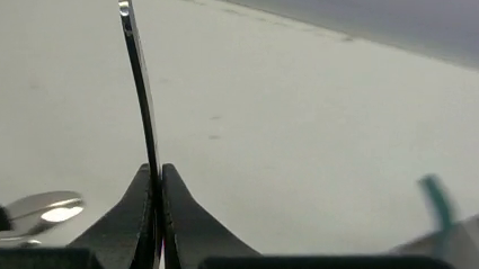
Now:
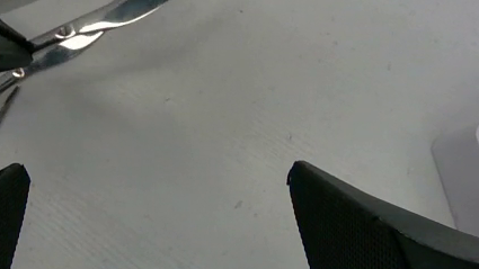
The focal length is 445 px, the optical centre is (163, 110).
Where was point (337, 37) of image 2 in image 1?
[241, 212]
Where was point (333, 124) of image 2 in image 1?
out of view
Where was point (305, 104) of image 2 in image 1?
hidden
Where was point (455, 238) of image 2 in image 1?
on the gripper
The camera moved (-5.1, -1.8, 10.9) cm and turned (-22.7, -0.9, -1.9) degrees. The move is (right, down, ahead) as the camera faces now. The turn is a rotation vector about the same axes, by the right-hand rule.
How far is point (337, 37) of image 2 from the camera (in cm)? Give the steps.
Match in image 1: (241, 212)
Lens distortion: small
With the camera's turn undone = (241, 212) rotated by (22.7, 0.9, 1.9) degrees = (247, 36)
Shift in x = 247 - 337 = -90 px
Pixels from centre = 247 - 163 = 84 px
Depth = (focal length * move right - pixels from centre * move ahead) / shift = (445 * (-5.1) - 84 * 10.9) / (-90) = (-2269.5 - 915.6) / (-90) = -3185.1 / (-90) = 35.4 cm
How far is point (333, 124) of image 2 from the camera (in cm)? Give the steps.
Match in image 1: out of view, so can't triangulate
Depth by eye ≈ 33.9 cm
